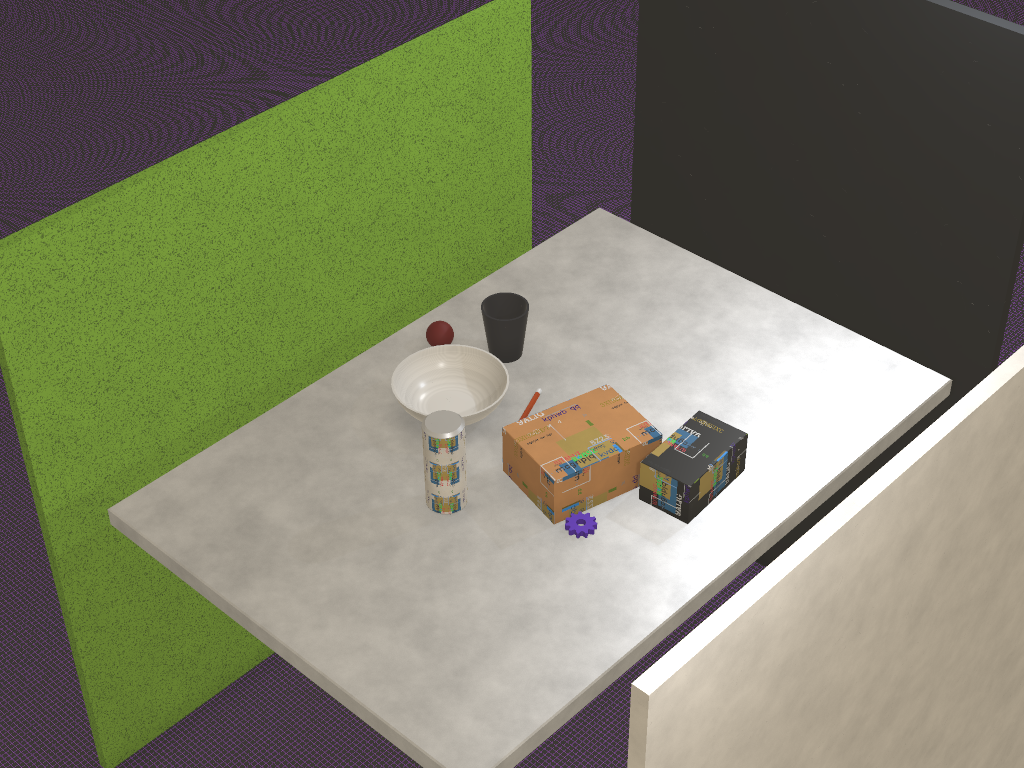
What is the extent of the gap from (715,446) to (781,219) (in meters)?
0.549

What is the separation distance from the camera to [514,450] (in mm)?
2183

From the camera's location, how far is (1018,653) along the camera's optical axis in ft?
7.628

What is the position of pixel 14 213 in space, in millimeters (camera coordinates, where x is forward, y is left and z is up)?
(3914, 1129, 387)

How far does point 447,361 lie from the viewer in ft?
7.788

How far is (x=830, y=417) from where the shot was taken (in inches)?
91.14

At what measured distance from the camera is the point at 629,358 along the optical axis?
242.0 centimetres

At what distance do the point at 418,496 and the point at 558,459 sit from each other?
194 mm

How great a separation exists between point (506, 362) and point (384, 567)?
428 mm

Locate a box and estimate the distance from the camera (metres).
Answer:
(578, 452), 2.151 metres

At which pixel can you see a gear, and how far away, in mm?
[583,529], 2139 mm

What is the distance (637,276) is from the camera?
2.575 meters

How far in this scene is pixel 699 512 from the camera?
2170 mm

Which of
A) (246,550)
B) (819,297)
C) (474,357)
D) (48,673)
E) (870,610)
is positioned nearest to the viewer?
(870,610)

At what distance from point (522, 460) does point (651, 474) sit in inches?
6.42

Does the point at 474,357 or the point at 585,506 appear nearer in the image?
the point at 585,506

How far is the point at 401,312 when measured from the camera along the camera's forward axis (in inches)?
107.19

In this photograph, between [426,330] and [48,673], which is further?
[48,673]

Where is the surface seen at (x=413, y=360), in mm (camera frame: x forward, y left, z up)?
(2354, 134, 32)
